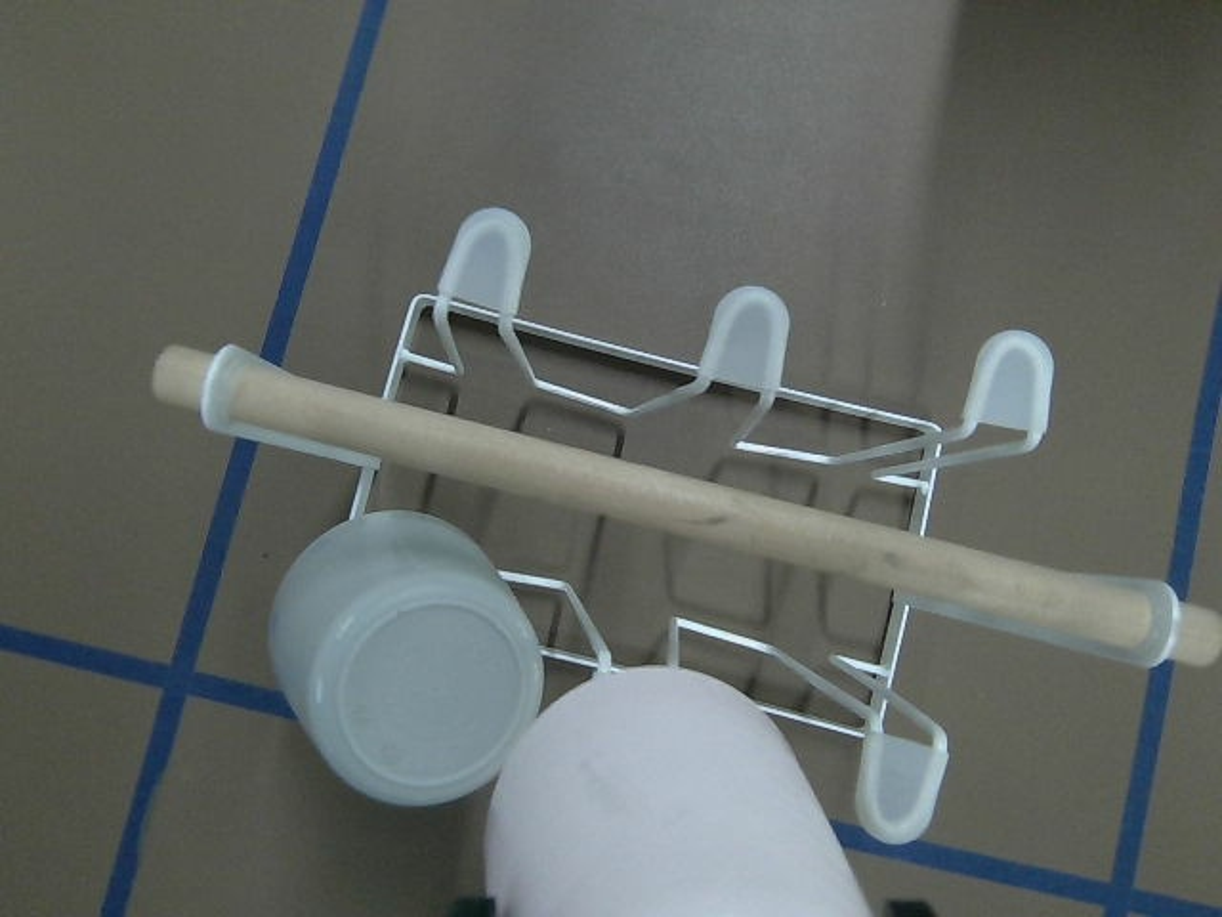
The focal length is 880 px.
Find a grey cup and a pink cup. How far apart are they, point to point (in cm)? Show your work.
Grey cup: pixel (413, 679), depth ≈ 21.1 cm
Pink cup: pixel (671, 801), depth ≈ 14.2 cm
Offset in the image plane ≈ 5.7 cm
Depth offset = 21.1 − 14.2 = 6.9 cm
Distance = √(offset in the image plane² + depth offset²) = √(5.7² + 6.9²) = 8.9 cm
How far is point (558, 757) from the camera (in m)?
0.16
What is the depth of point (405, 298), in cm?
37.6
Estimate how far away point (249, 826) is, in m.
0.36
